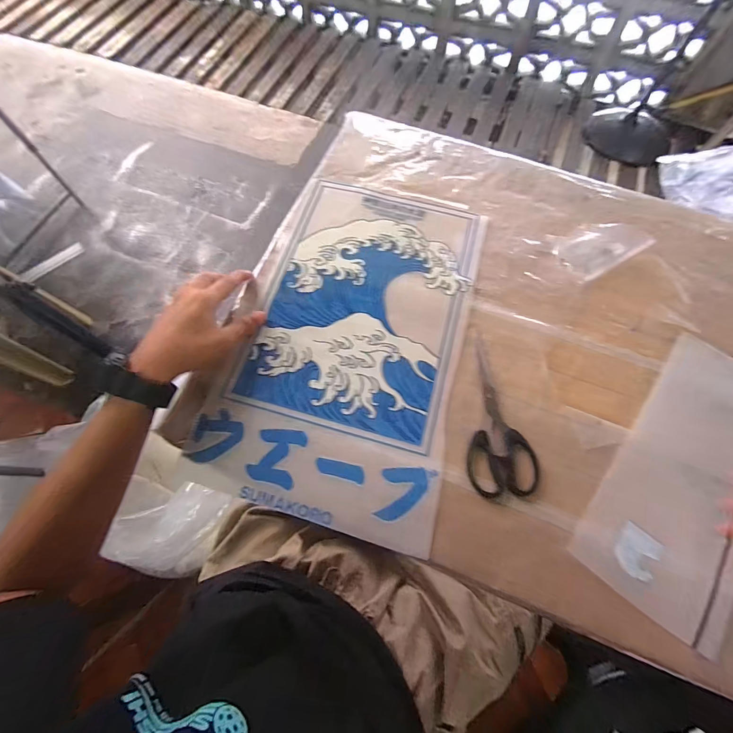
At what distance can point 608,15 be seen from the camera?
5.360ft

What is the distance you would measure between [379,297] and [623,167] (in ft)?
6.543

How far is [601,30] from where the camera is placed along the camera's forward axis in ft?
5.536

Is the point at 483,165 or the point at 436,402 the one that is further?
the point at 483,165

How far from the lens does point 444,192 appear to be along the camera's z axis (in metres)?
0.480

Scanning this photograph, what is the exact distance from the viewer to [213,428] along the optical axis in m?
0.358

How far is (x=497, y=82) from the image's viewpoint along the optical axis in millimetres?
1896

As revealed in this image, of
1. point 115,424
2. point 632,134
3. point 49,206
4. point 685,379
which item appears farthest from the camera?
point 632,134

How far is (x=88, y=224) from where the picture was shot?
1.464 meters

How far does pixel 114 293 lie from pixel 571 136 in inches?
91.37

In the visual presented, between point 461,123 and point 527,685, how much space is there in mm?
2214

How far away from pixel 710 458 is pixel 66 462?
61.3 centimetres

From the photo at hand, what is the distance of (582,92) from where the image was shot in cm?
185.6

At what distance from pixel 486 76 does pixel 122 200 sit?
78.39 inches

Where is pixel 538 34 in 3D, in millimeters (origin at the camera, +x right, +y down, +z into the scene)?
(897, -1734, 1792)

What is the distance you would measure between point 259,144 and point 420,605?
6.167 feet

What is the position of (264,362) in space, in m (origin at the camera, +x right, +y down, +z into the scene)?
(-0.116, -0.005, 0.389)

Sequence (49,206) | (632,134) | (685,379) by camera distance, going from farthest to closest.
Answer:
(632,134) → (49,206) → (685,379)

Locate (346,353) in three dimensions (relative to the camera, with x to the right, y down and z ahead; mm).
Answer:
(-23, -15, 393)

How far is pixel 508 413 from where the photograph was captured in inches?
14.43

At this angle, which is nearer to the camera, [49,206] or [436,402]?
[436,402]

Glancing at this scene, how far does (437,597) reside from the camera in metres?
0.510

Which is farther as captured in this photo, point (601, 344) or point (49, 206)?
point (49, 206)
